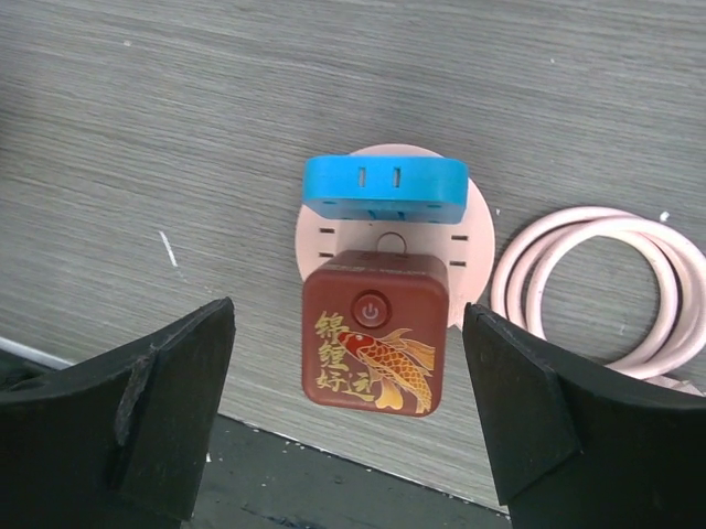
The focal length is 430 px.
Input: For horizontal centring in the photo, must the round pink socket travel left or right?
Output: left
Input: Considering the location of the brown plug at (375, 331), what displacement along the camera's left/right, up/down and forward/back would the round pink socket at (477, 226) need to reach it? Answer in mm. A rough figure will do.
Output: left by 50 / down by 43 / back by 42
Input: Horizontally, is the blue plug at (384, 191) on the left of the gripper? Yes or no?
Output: no
